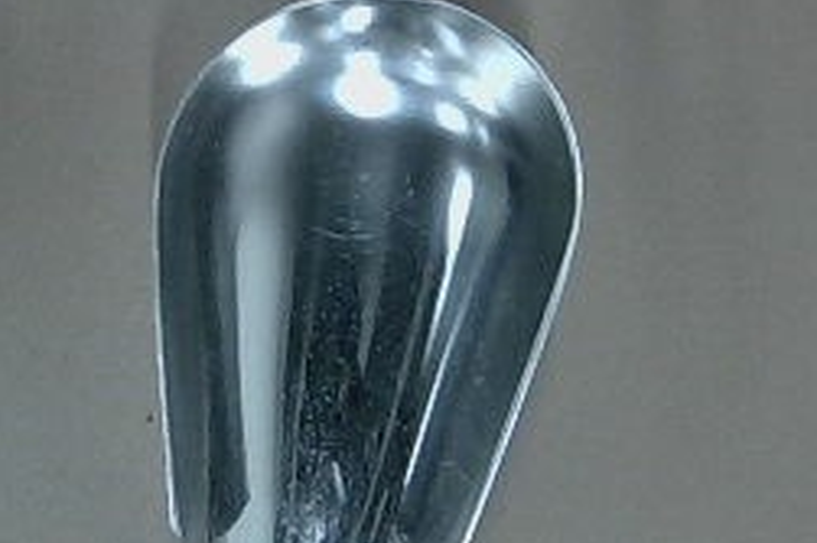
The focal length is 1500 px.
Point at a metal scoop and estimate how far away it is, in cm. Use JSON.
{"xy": [369, 177], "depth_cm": 35.0}
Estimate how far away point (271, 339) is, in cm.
35.7
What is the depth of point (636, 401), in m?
0.38
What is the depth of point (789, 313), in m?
0.39
